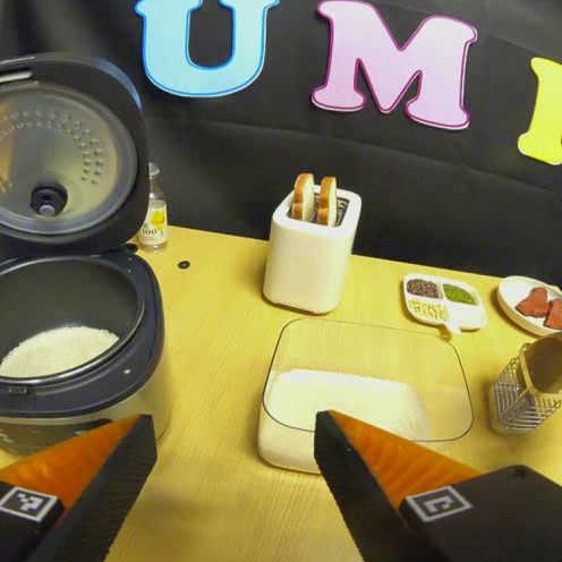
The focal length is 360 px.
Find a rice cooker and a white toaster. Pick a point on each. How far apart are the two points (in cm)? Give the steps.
Rice cooker: at (43, 360), depth ≈ 34.6 cm
White toaster: at (311, 253), depth ≈ 51.2 cm
Gap in the image plane ≈ 35.0 cm
Depth gap = 51.2 − 34.6 = 16.6 cm
Total distance = √(gap in the image plane² + depth gap²) = √(35.0² + 16.6²) = 38.7 cm
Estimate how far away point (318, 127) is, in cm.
72.4
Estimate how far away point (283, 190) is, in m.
0.807
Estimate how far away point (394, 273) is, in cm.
68.8
